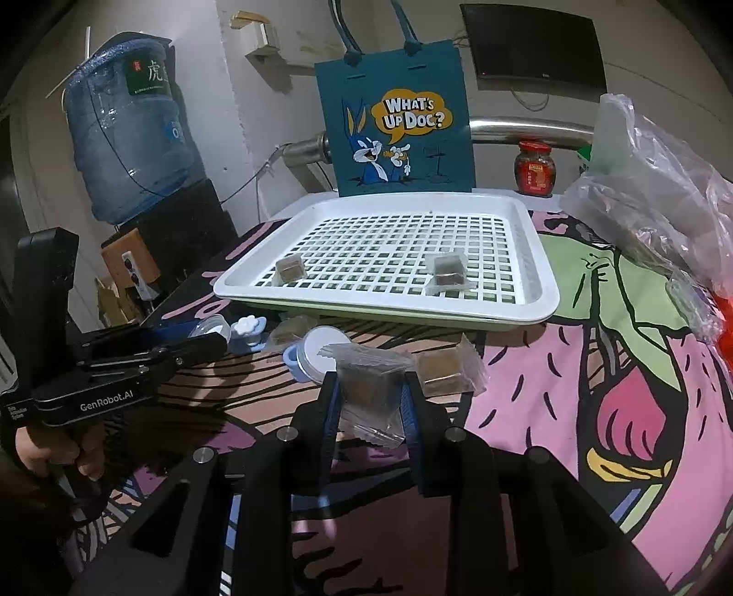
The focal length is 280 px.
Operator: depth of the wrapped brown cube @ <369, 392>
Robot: Estimated at 0.113 metres.
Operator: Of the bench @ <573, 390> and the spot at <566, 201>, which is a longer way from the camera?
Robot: The spot at <566, 201> is the farther one.
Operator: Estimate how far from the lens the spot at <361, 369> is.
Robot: Its depth is about 0.111 metres.
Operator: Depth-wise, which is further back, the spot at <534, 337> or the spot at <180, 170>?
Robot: That's the spot at <180, 170>.
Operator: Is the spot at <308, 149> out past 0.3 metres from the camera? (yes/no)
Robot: Yes.
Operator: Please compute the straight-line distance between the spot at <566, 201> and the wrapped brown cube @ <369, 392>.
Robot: They're about 0.400 metres apart.
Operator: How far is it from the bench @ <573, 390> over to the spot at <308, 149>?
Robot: Estimated: 0.656 metres.
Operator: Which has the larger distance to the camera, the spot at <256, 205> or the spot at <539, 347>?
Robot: The spot at <256, 205> is deeper.
